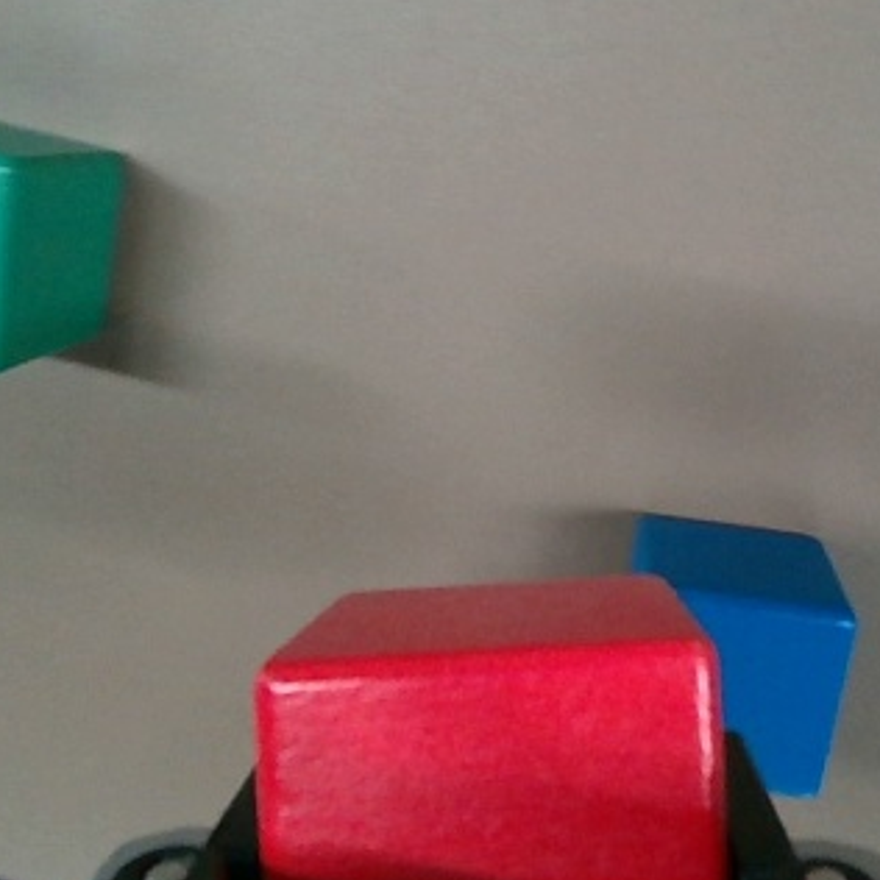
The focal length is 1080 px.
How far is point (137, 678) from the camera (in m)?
0.31
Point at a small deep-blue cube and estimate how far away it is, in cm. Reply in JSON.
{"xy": [756, 641], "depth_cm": 24.4}
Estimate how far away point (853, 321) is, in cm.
27.5
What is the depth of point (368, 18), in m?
0.26
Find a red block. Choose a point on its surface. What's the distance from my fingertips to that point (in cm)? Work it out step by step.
Where the fingertips would meet: pixel (523, 783), depth ≈ 16.4 cm
Red block: pixel (491, 820), depth ≈ 11.9 cm
Forward = object depth - fingertip depth = 11.9 - 16.4 = -4.5 cm
Right of the fingertips ≈ -0.1 cm
Down from the fingertips ≈ -1.2 cm
Total distance = √(forward² + right² + down²) = √((-4.5)² + (-0.1)² + (-1.2)²) = 4.7 cm
